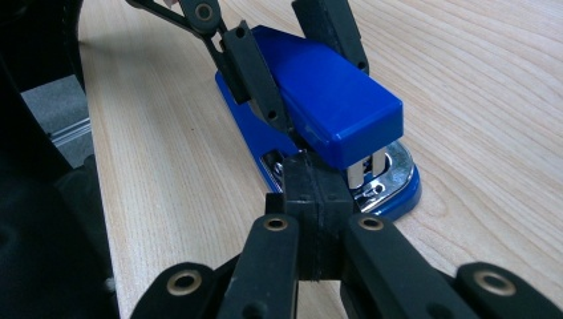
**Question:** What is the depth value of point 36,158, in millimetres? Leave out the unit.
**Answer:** 363

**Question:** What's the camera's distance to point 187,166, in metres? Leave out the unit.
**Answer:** 0.154

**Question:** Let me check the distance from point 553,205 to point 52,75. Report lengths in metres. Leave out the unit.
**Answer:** 1.597

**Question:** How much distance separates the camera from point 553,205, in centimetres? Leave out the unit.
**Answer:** 11.1

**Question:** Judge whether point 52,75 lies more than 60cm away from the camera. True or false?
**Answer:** True.

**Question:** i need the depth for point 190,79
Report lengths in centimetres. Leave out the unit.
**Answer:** 20.1

